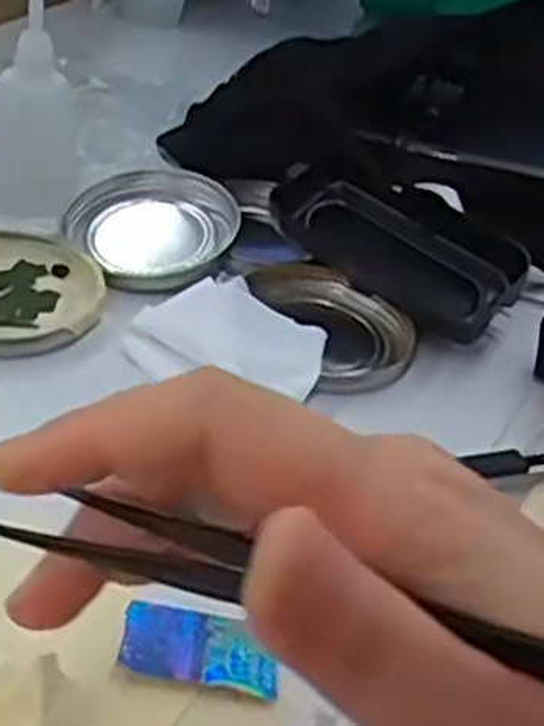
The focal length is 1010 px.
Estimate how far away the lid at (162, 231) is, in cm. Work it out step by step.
Endpoints: (61, 227), (240, 227)
Physical span ≈ 8.1 cm
Span in the image = 240 - 61 = 179 px
Depth = focal length · physical span / span in the image = 1010 · 8.1 / 179 = 45.7 cm
